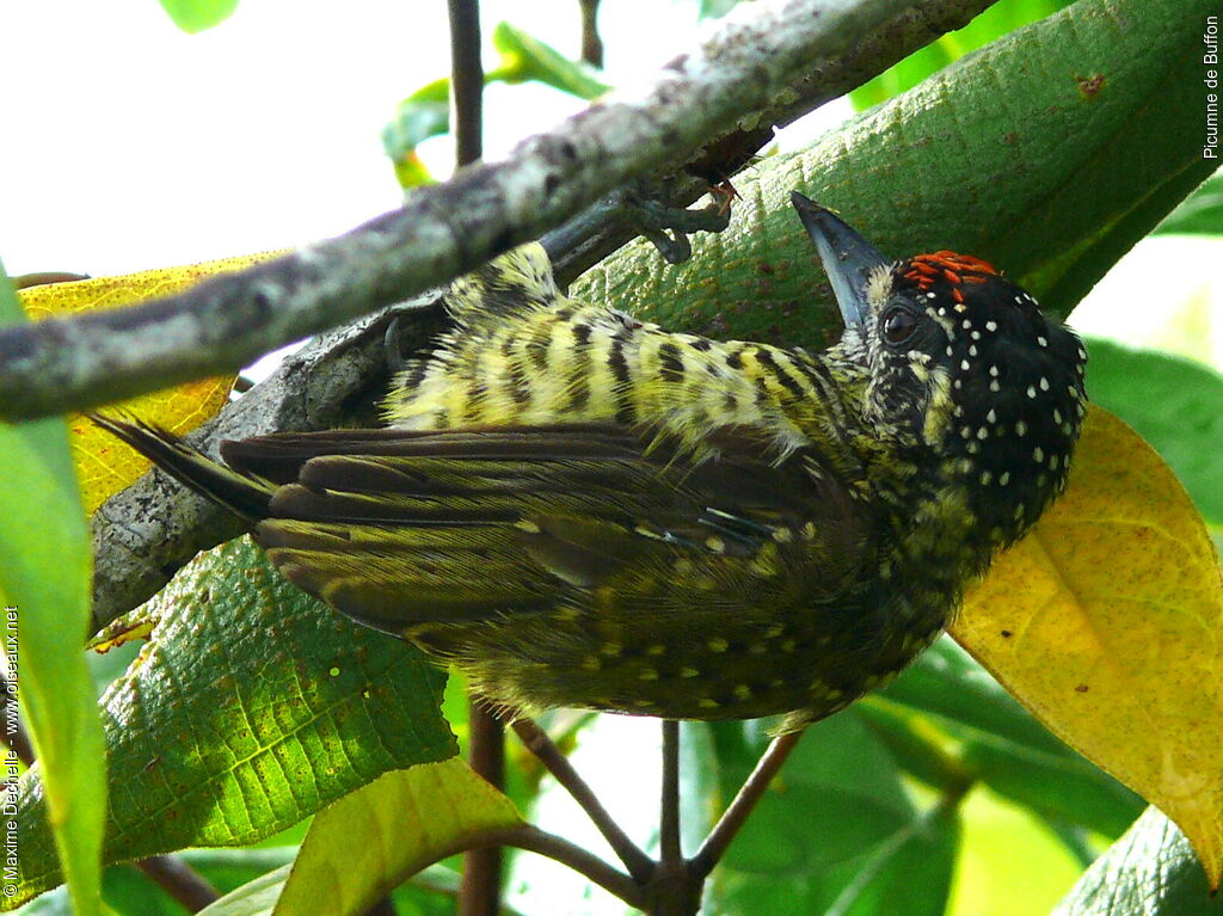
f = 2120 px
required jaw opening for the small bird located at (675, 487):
3.4 centimetres
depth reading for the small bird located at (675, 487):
18.0 centimetres
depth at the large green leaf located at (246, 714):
17.0 centimetres
